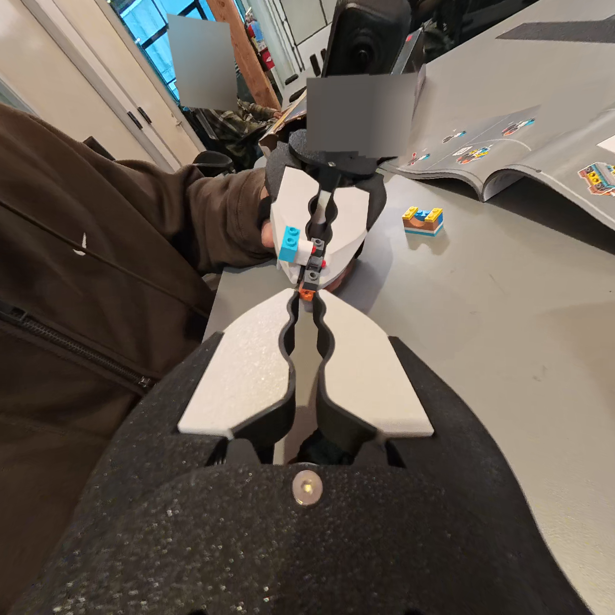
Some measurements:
* **the surface at [589, 271] observed depth (cm):** 17
* **the surface at [293, 16] observed depth (cm):** 441
* **the surface at [9, 595] observed depth (cm):** 16
